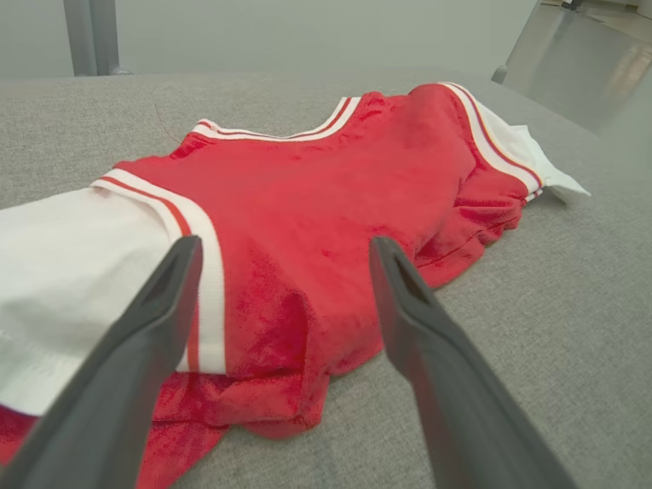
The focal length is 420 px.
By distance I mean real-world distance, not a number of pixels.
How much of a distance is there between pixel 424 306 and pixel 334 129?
26.2cm

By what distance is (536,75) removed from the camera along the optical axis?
2171mm

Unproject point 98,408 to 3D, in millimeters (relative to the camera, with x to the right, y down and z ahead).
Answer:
(-35, 25, 61)

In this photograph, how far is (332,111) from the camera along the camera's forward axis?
37.3 centimetres

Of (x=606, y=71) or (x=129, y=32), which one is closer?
(x=129, y=32)

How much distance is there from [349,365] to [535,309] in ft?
0.424

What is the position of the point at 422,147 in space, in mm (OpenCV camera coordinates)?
(63, -64, 283)

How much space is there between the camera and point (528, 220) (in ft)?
1.038

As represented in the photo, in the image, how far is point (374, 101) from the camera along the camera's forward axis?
1.147 feet

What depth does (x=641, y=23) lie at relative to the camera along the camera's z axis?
3.817 metres

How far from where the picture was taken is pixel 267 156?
261mm

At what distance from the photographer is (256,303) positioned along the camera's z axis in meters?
0.144

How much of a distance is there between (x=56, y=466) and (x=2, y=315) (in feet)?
0.241

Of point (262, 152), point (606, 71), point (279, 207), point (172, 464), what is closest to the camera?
point (172, 464)

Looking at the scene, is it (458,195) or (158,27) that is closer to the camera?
(458,195)

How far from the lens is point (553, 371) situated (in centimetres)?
22.8

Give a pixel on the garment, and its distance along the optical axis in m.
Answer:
[308, 224], 0.181 m

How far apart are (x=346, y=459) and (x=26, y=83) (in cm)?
36.0
